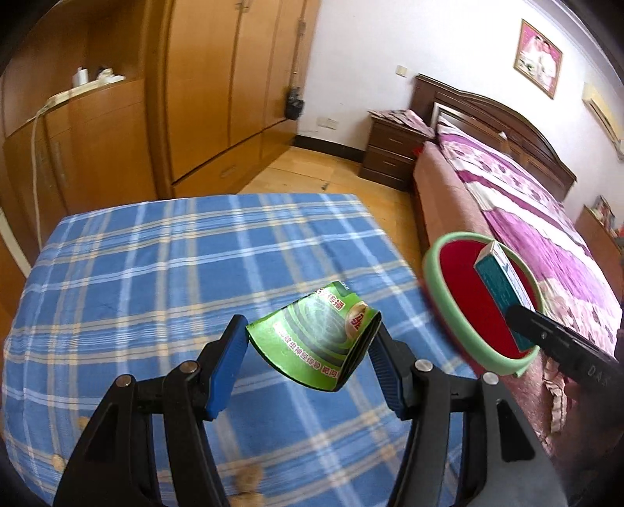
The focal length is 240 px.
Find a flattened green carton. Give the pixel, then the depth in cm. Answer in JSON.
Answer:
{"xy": [316, 335], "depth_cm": 11.6}

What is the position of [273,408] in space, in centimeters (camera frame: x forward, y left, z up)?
(16.2, 2.8, -11.9)

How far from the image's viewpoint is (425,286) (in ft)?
0.936

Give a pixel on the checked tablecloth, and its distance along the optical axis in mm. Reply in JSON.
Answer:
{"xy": [155, 273], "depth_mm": 230}

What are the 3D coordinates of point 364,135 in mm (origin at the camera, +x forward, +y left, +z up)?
(1889, -491, 1085)

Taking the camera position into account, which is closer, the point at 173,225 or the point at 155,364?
the point at 155,364

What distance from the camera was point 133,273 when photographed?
0.223m

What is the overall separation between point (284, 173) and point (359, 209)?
138.9 cm

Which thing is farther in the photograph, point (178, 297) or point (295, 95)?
point (295, 95)

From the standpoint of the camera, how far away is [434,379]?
6.5cm

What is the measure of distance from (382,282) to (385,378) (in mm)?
205

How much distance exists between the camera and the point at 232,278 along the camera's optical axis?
248 mm

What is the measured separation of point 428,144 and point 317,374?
5.998ft

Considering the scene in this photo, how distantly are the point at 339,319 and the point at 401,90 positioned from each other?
212.9 cm

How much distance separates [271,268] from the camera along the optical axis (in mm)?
268

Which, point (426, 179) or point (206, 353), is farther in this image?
point (426, 179)

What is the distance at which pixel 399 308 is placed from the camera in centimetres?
25.4

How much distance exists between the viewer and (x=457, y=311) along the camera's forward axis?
0.226 m

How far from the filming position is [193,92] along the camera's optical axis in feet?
2.021
